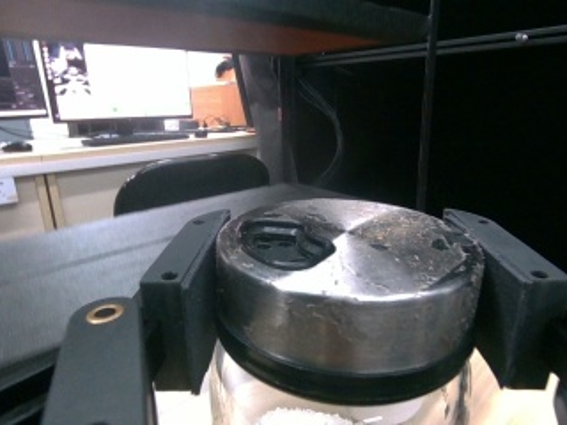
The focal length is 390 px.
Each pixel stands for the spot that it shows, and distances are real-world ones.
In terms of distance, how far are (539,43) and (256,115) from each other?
1045mm

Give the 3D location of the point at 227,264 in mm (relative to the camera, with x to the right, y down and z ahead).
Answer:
(-11, 10, 77)

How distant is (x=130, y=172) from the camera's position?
163.3cm

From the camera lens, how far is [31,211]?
1.440 meters

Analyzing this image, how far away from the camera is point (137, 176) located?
0.965 m

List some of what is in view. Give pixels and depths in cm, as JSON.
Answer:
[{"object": "steel-lidded jar", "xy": [349, 284], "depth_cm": 6.8}]

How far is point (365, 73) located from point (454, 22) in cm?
41.3

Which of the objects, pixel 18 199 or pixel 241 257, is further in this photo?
pixel 18 199

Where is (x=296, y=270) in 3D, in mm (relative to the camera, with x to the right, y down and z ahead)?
(3, 11, 72)

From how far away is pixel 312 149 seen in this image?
68.67 inches

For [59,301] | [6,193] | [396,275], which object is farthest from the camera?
[6,193]

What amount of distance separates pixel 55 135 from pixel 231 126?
2.800ft

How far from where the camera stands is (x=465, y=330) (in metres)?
0.075

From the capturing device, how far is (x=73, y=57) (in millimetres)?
1701

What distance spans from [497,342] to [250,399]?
5.2 centimetres

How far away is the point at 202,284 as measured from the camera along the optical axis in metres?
0.081

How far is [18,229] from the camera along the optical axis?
142.6 centimetres

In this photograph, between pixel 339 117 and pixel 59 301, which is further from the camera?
pixel 339 117
